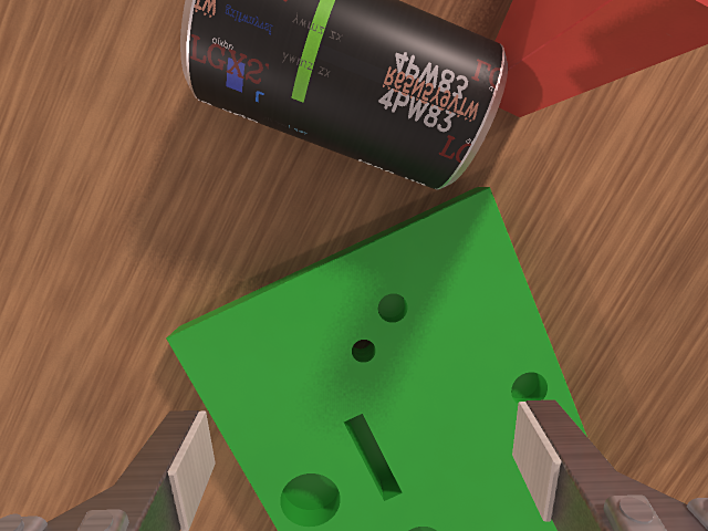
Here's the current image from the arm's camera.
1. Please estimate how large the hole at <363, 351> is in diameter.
0.5 inches
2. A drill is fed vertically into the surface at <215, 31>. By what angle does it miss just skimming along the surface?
71 degrees
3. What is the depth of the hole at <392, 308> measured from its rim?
0.4 inches
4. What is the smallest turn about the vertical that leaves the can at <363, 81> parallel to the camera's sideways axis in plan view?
20 degrees
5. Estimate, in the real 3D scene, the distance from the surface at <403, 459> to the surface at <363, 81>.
7.6 inches
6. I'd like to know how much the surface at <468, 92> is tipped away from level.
2 degrees
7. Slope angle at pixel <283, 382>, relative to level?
0 degrees
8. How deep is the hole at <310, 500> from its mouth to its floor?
0.5 inches
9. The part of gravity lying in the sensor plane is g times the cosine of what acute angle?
80 degrees
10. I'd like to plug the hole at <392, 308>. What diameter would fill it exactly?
0.6 inches
